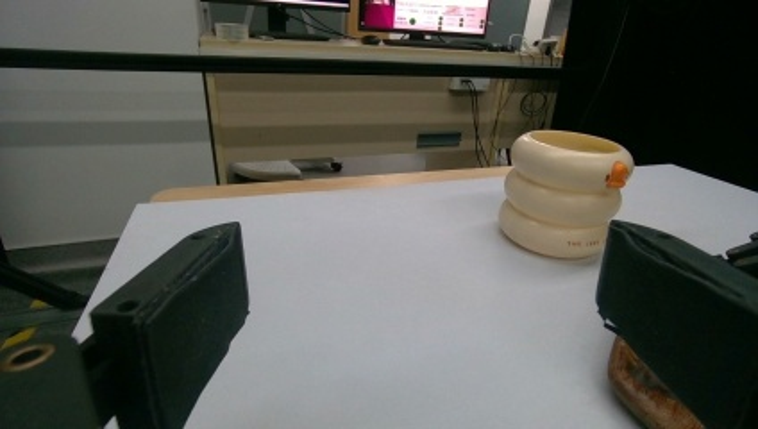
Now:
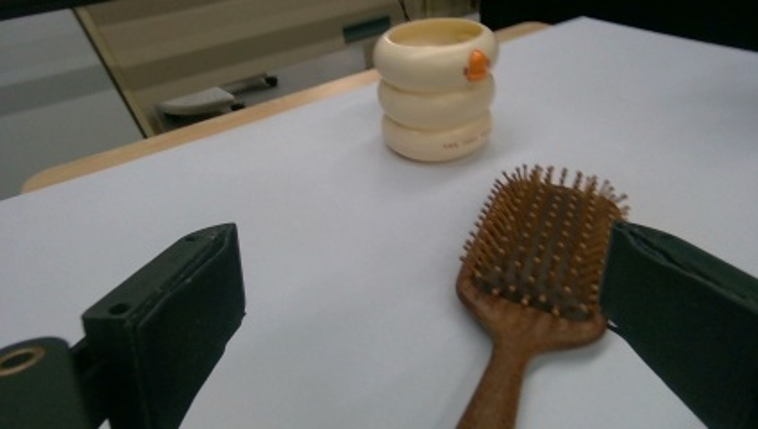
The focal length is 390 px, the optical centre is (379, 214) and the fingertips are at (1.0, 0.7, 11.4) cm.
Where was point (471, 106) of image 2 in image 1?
[600, 211]
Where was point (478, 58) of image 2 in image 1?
[620, 168]
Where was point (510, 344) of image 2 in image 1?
out of view
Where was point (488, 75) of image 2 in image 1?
[618, 189]
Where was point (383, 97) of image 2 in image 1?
[511, 186]
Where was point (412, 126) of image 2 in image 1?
[536, 217]
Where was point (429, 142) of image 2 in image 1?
[553, 235]
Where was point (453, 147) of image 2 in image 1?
[576, 245]
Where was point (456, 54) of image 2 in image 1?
[599, 161]
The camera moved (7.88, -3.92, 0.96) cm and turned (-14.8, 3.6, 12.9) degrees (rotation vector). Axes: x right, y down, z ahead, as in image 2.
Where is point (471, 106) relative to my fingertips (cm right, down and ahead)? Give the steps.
Same point in image 1: (600, 211)
Lens distortion: small
Corrected for the turn = (600, 211) rotated by (14.8, -3.6, -12.9) degrees = (562, 62)
Shift in x = 562 − 471 = 91 px
Pixels from centre = 562 − 379 = 183 px
Depth = (focal length × move right − pixels from centre × move ahead) ÷ shift = (390 × 7.88 − 183 × 0.96) ÷ 91 = (3073.2 − 175.68) ÷ 91 = 2897.52 ÷ 91 = 31.8 cm
Right of the camera = (x − centre x) × depth ÷ focal length = (471 − 379) × 31.8 ÷ 390 = 7.5 cm
Down from the camera = (y − centre y) × depth ÷ focal length = (106 − 214) × 31.8 ÷ 390 = -8.8 cm
From the fingertips = (right, down, depth) − fingertips = (7.5, -8.8, 31.8) − (1.0, 0.7, 11.4) = (6.5, -9.5, 20.4) cm
If I closed now, would that point be between the fingertips? no
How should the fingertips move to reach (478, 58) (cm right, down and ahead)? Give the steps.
Same point in image 1: (620, 168)
Lens distortion: small
Corrected for the turn = (620, 168) rotated by (14.8, -3.6, -12.9) degrees = (577, 10)
Shift in x = 577 − 478 = 99 px
Pixels from centre = 577 − 379 = 198 px
Depth = (focal length × move right − pixels from centre × move ahead) ÷ shift = (390 × 7.88 − 198 × 0.96) ÷ 99 = (3073.2 − 190.08) ÷ 99 = 2883.12 ÷ 99 = 29.1 cm
Right of the camera ≈ 7.4 cm
Down from the camera ≈ -11.8 cm
From the fingertips = (right, down, depth) − fingertips = (7.4, -11.8, 29.1) − (1.0, 0.7, 11.4) = (6.4, -12.5, 17.7) cm
If I closed now, would that point be between the fingertips? no
